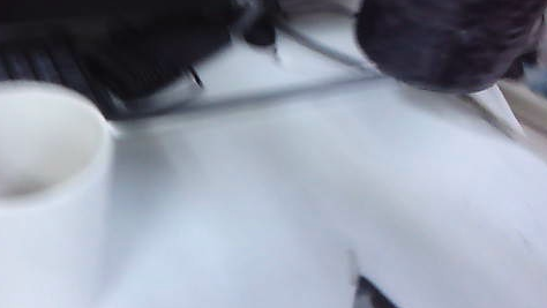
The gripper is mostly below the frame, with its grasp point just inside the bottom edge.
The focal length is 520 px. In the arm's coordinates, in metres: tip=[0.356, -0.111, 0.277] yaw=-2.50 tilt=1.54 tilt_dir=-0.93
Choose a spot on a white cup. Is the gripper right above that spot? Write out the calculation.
White cup: at (12, 204)
Spot straight below the gripper: below the picture
Gap right in the picture ≈ -0.062 m
Gap up in the picture ≈ 0.097 m
Picture right, in the arm's axes = (cos(yaw), sin(yaw)) = (cos(-2.50), sin(-2.50)) = (-0.801, -0.598)
Picture up, in the arm's axes = (-sin(yaw), cos(yaw)) = (0.598, -0.801)
Move = gap right * picture right + gap up * picture up = -0.062 * (-0.801, -0.598) + 0.097 * (0.598, -0.801) = (0.108, -0.041) m
Target = tip + move = (0.356, -0.111) + (0.108, -0.041) = (0.464, -0.152) m
Length of the move = sqrt(0.108^2 + (-0.041)^2) = 0.116 m
Lined up (within 0.02 m)? 0.116 >= 0.02, so no
